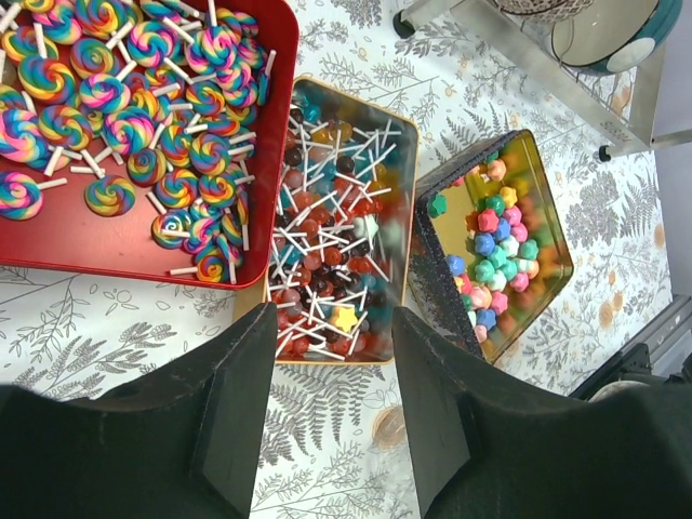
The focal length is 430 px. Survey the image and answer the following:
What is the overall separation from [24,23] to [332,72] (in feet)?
0.679

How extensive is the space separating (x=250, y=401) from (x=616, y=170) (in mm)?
690

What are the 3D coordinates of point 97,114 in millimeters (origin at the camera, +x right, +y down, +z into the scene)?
(-141, -88, 247)

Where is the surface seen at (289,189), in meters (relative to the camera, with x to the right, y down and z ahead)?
(-0.035, -0.054, 0.313)

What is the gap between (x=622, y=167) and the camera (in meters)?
0.626

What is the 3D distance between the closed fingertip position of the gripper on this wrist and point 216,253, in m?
0.157

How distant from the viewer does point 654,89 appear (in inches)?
21.43

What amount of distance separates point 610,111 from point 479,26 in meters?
0.209

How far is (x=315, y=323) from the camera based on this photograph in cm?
32.1

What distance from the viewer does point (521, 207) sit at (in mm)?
460

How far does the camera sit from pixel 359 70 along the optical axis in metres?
0.364

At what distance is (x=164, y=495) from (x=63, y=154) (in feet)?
0.790

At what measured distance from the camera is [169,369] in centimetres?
8.8

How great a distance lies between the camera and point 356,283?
1.123ft

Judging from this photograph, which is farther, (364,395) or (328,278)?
(364,395)

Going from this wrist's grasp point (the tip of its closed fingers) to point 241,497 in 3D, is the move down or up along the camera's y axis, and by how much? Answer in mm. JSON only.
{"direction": "down", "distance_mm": 37}

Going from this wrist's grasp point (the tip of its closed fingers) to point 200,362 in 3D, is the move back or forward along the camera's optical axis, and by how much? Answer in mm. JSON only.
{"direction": "back", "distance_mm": 58}

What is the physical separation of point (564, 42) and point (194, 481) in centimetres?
55.0

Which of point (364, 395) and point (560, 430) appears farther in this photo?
point (364, 395)

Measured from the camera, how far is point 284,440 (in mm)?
327

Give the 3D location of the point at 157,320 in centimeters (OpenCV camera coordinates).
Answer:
(-11.8, 3.7, 27.7)

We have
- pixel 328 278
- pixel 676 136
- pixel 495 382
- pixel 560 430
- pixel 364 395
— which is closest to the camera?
pixel 560 430

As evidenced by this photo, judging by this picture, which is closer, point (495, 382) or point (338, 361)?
point (495, 382)

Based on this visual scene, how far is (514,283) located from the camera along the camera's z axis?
0.459 metres

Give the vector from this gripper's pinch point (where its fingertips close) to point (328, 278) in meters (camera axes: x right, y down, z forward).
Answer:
(-0.006, -0.006, 0.181)

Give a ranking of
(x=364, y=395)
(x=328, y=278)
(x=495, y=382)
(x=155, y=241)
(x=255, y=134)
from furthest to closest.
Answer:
(x=364, y=395), (x=328, y=278), (x=255, y=134), (x=155, y=241), (x=495, y=382)

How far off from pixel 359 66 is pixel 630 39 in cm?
26.3
